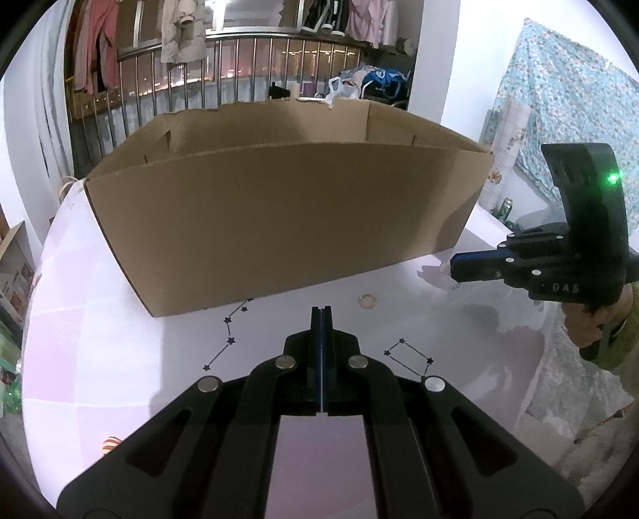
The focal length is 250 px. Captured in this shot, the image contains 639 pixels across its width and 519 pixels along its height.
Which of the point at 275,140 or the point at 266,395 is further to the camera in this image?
the point at 275,140

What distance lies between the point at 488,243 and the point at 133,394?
0.38 m

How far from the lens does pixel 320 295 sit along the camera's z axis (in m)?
0.18

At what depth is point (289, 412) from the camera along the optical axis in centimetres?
6.7

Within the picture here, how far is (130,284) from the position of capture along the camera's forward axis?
0.12 meters

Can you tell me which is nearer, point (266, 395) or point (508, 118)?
point (266, 395)

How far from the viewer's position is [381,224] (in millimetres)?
169

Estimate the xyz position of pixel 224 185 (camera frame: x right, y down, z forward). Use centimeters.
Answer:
(-4.6, -3.3, 10.7)

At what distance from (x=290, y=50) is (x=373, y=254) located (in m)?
2.32

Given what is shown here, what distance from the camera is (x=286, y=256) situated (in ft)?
0.51

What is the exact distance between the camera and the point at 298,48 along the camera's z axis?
1.62 metres

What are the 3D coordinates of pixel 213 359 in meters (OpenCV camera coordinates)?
(-0.068, 0.067, 0.136)

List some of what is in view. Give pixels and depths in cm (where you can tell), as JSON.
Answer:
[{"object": "metal balcony railing", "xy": [248, 72], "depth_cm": 163.2}, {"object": "pale pink tabletop", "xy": [119, 351]}, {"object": "small ring", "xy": [368, 301]}, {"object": "large open cardboard box", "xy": [279, 215], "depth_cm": 13.2}]

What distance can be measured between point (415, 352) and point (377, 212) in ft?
0.33

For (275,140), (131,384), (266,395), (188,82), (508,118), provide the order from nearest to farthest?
1. (266,395)
2. (131,384)
3. (275,140)
4. (508,118)
5. (188,82)

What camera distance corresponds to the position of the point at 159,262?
121 millimetres

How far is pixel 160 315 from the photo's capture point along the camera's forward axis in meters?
0.15

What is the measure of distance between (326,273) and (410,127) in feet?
0.70
